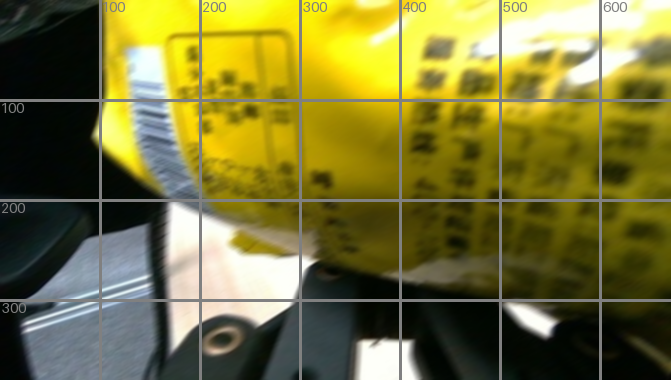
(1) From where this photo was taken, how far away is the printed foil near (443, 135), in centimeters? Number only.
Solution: 4.3
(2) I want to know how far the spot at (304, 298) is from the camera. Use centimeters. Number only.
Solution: 6.6
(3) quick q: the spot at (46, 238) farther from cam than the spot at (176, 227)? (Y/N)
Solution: N
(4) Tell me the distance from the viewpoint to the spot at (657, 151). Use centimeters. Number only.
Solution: 3.6
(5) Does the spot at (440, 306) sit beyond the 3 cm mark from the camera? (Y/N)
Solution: Y
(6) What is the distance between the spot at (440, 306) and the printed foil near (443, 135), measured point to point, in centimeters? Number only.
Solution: 3.7
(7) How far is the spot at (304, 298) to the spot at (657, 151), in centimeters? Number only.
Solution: 5.6
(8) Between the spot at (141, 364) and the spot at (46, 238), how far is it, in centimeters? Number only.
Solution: 82.8
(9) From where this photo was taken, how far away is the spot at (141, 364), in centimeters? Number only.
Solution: 87.0
